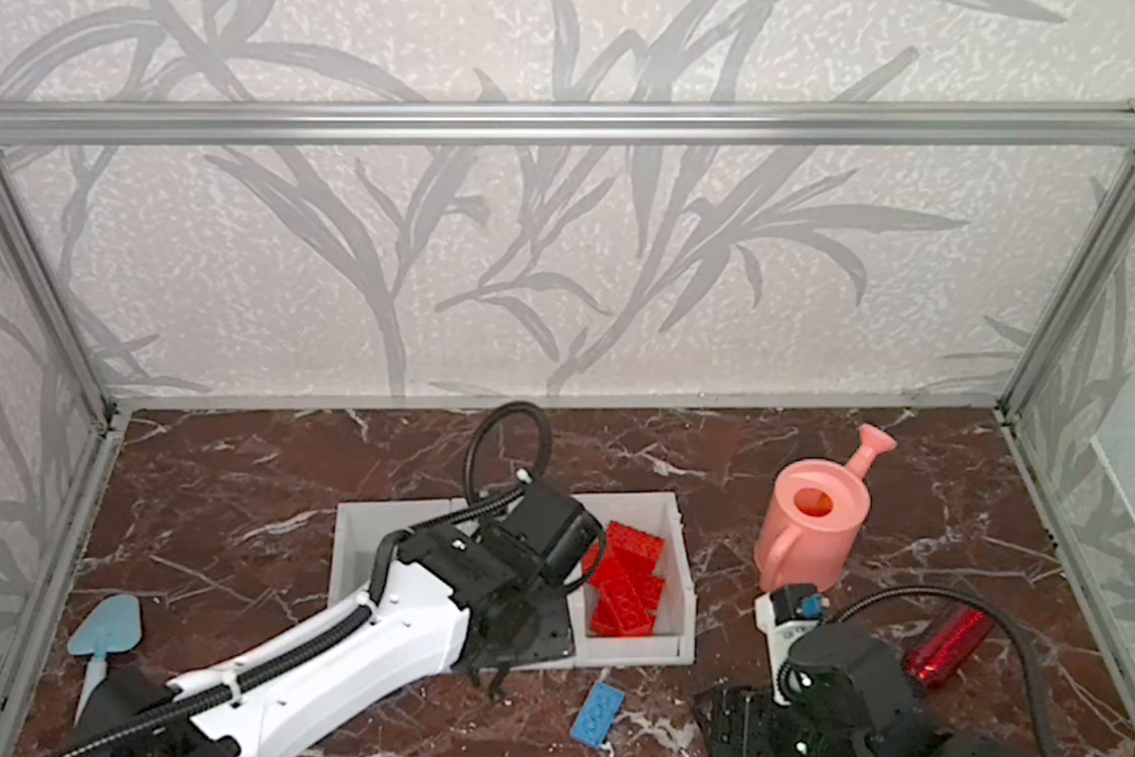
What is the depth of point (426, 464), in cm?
117.4
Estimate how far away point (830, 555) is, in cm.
99.5
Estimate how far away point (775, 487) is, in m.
0.998
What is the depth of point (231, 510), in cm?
112.9
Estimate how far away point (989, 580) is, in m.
1.067
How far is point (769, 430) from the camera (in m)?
1.208
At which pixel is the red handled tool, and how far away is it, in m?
(956, 639), 0.974 m
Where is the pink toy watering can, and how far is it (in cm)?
(808, 533), 96.9 cm
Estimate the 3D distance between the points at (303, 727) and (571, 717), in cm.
48.6
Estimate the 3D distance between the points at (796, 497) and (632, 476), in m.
0.231
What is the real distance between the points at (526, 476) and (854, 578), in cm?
52.7
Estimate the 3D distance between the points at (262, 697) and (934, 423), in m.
0.995
